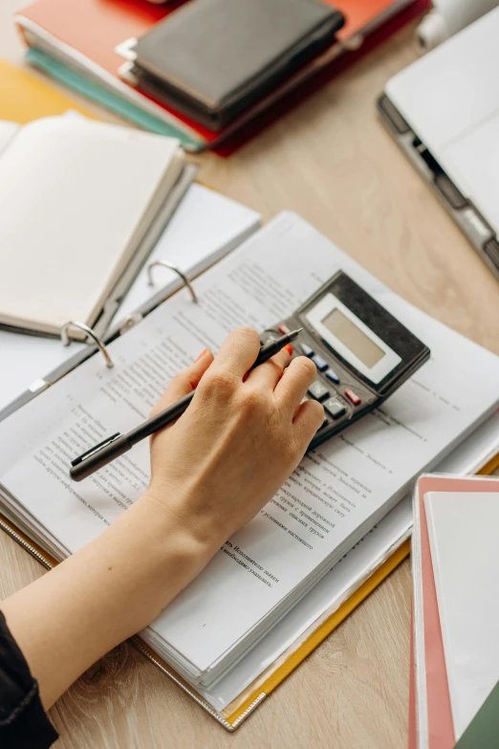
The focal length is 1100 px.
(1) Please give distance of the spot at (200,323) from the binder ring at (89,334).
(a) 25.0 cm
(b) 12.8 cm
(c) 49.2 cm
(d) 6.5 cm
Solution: d
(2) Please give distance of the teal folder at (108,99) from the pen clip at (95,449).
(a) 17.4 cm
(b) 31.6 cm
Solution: b
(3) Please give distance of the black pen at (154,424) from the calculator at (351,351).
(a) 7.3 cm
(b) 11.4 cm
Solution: b
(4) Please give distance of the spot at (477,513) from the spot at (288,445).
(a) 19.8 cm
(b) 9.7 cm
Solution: b
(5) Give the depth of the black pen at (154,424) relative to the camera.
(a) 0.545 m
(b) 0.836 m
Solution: a
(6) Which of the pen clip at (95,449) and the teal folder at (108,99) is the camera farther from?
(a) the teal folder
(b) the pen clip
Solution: a
